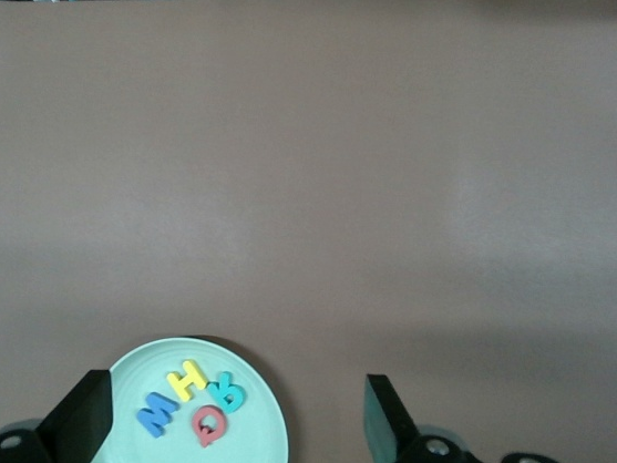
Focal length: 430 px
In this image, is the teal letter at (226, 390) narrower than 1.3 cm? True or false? false
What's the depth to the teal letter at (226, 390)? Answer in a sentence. The photo places the teal letter at (226, 390) at a depth of 41.6 cm.
